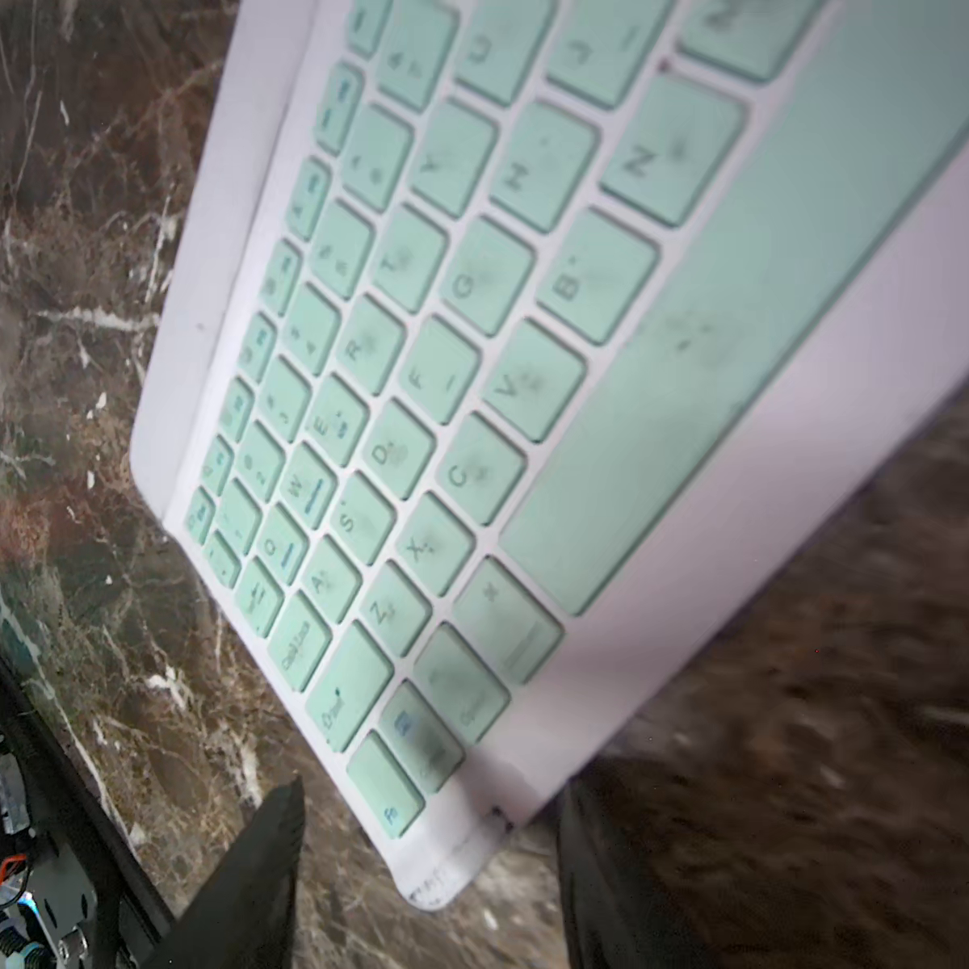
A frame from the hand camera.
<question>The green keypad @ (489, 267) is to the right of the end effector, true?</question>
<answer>Yep</answer>
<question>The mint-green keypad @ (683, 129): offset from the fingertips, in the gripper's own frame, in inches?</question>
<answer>1.3 in right; 3.8 in up; 1.0 in forward</answer>
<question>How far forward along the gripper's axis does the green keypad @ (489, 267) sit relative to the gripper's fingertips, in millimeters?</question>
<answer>37 mm</answer>
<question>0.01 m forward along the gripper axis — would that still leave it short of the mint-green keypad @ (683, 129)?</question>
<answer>Yep</answer>
